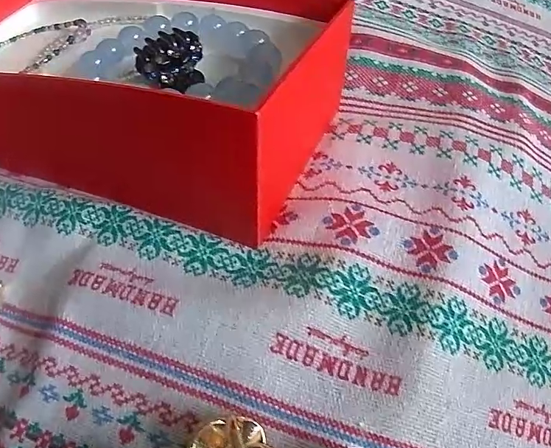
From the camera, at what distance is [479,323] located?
137 mm

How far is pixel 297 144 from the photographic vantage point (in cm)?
15.5

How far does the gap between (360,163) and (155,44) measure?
0.293 feet

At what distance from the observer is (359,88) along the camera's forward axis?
0.215m

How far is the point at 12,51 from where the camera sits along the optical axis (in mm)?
187

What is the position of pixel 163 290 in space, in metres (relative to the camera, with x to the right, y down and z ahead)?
(-0.035, 0.021, 0.140)

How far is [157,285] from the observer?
142 mm

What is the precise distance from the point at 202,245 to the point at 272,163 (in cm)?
3.8

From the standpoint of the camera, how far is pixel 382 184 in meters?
0.172

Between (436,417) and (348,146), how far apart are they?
11.2 cm

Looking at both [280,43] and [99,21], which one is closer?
[280,43]

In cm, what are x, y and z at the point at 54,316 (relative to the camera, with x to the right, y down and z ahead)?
(-7.3, 2.8, 13.6)

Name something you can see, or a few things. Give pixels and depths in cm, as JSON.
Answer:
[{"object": "patterned bedspread", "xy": [533, 240], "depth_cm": 16.1}]

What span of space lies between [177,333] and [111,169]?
0.062 meters

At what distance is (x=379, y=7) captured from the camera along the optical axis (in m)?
0.267

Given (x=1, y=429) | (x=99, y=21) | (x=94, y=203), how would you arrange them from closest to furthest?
(x=1, y=429), (x=94, y=203), (x=99, y=21)

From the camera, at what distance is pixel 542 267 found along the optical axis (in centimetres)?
15.4

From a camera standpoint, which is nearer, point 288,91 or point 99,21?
point 288,91
